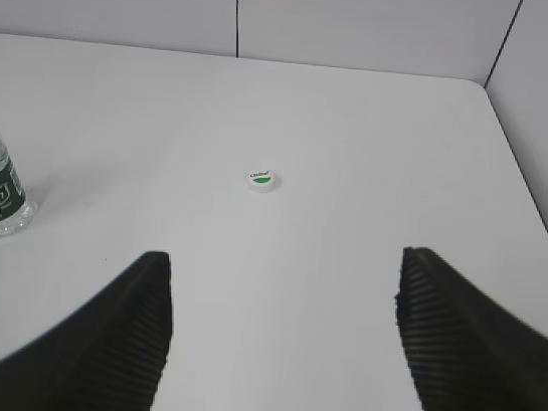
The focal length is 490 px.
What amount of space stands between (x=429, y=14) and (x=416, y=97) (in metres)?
0.117

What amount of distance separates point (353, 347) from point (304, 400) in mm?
64

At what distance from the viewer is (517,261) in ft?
1.657

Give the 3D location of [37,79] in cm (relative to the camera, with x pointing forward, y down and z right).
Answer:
(68.2, -17.1, -32.0)

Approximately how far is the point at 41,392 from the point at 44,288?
0.430m

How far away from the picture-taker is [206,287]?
0.468 m

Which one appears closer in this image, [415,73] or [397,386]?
[397,386]

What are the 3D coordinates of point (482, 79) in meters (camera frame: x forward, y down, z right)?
(0.755, -0.196, 0.325)

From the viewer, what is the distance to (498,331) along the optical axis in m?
0.081

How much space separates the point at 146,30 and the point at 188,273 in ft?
1.403

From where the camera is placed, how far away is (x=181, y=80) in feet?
2.305

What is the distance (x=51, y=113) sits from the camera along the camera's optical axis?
637 millimetres

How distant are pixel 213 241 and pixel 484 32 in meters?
0.503

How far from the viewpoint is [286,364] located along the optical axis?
16.49 inches

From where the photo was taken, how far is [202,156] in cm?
59.5

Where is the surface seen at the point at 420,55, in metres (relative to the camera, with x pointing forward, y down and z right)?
(0.732, -0.227, 0.222)

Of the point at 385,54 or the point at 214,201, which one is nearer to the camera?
the point at 214,201

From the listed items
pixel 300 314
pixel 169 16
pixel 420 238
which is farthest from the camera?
pixel 169 16

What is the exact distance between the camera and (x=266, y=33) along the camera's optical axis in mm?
724

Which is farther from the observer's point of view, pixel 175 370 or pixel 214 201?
pixel 214 201

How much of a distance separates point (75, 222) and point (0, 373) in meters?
0.471

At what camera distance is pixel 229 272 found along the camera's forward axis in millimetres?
480

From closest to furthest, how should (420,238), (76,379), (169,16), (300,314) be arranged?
(76,379), (300,314), (420,238), (169,16)
